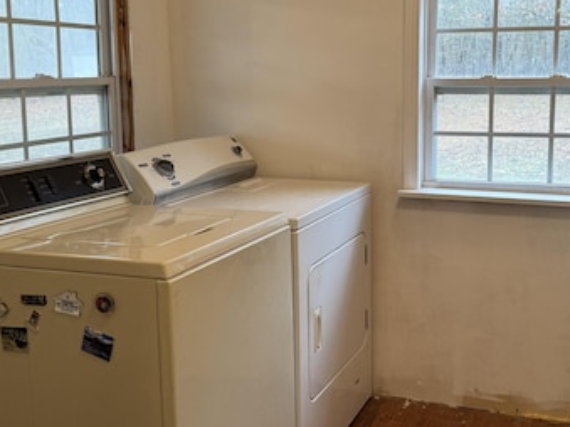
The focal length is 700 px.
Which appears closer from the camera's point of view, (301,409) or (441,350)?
(301,409)

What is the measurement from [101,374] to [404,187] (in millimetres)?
1553

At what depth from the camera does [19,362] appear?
6.38ft

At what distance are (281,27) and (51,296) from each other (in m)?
1.68

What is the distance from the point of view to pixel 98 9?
3.00 meters

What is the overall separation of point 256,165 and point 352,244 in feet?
2.19

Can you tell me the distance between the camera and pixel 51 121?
9.19 feet

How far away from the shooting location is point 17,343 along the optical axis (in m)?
1.93

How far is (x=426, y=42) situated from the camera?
2.88 meters

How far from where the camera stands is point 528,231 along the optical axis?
2.79 m

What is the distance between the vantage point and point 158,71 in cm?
324

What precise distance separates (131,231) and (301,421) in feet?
2.98

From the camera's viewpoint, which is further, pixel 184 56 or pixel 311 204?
pixel 184 56

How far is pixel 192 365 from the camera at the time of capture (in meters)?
1.84

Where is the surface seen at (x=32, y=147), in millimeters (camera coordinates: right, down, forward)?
(-917, -248, 2721)

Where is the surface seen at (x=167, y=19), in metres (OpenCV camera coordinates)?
(-0.53, -0.89, 3.26)

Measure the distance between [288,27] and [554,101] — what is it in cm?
118

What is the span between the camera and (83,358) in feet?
6.09

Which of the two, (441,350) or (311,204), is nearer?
(311,204)

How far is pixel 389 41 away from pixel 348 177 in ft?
2.00

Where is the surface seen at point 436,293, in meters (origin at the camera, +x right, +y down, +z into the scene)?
(0.66, 0.35, 3.00)
